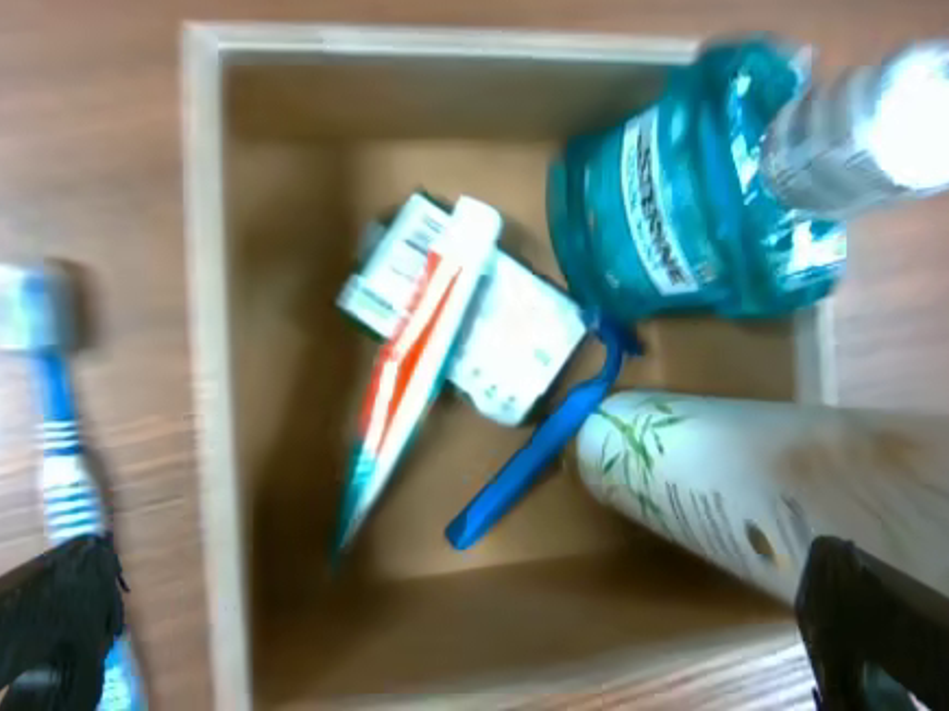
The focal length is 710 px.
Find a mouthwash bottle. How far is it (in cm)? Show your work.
Location: (707, 195)
Opposite edges: (695, 61), (840, 271)
Apparent span = sqrt((840 - 695)**2 + (271 - 61)**2) = 255 px
Real span ~ 7.0 cm
Distance from the camera = focal length * real span / apparent span = 710 * 7.0 / 255 = 19.5 cm
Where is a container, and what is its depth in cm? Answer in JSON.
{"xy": [343, 114], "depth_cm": 25.1}
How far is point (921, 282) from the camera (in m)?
0.36
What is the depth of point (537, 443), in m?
0.29
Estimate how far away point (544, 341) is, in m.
0.28
